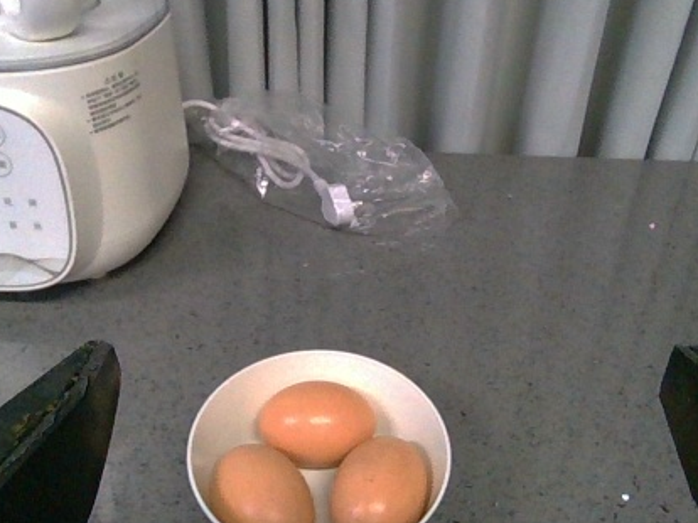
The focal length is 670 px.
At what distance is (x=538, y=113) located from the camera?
673mm

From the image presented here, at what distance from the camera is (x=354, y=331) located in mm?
442

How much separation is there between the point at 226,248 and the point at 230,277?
3.8 cm

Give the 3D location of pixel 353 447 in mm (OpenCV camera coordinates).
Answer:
(2, 88, 324)

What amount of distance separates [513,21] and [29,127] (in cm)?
45.3

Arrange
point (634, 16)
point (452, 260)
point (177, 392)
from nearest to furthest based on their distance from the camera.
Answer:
point (177, 392), point (452, 260), point (634, 16)

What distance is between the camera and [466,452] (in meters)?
0.36

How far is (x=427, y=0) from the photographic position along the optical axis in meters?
0.61

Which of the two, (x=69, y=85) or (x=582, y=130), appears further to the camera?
(x=582, y=130)

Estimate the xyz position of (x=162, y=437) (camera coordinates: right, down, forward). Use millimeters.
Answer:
(-100, 94, 364)

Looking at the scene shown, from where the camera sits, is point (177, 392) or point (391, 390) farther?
point (177, 392)

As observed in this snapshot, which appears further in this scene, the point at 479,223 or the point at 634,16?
the point at 634,16

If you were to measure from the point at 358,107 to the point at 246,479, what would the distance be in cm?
44.0

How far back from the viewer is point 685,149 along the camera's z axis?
68.1cm

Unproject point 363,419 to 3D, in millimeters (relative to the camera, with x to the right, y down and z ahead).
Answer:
(7, 76, 332)

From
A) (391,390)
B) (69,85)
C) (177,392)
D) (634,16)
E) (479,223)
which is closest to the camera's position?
(391,390)

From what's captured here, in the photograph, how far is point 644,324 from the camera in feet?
1.51

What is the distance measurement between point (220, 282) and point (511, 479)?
236 millimetres

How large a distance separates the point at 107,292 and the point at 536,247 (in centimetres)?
32.5

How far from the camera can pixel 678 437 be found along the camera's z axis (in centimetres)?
10.1

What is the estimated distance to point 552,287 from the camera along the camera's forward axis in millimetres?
489

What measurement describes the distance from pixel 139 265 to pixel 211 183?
0.447 ft

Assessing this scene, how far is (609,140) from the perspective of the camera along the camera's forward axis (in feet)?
2.27
